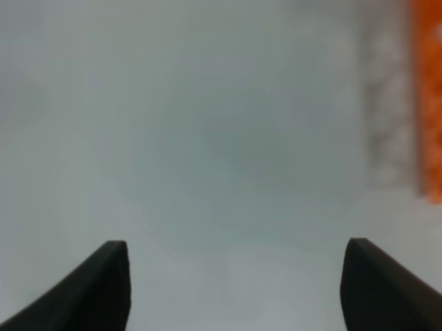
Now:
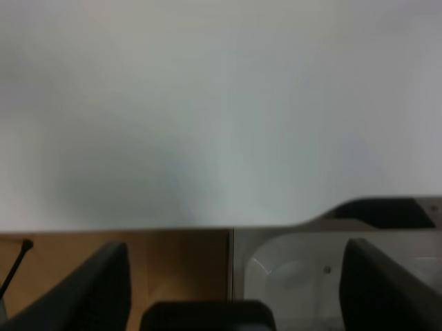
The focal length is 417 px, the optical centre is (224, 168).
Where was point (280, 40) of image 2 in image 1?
[250, 314]
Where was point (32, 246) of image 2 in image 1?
out of view
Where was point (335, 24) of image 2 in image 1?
[293, 297]
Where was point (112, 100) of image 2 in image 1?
out of view
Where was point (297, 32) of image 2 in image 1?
[263, 306]
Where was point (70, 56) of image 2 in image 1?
out of view
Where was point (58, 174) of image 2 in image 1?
out of view
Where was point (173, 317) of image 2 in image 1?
out of view
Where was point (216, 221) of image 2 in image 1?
out of view
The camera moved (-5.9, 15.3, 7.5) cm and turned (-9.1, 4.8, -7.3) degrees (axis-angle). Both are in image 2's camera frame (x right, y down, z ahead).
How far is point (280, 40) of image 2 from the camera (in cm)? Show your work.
Same point in image 1: (250, 314)
Lens distortion: small
Without the rotation = (250, 314) rotated by (9.1, -4.8, 7.3) degrees = (201, 243)
Parallax in y = 243 - 40 = 203 px
Pixels from centre = 243 - 168 = 75 px
Depth = (focal length * move down - pixels from centre * move ahead) / parallax = (417 * 15.3 - 75 * 7.5) / 203 = (6380.1 - 562.5) / 203 = 5817.6 / 203 = 28.7 cm
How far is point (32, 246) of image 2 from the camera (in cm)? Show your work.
Same point in image 1: out of view, so can't triangulate
Estimated depth: about 133.8 cm
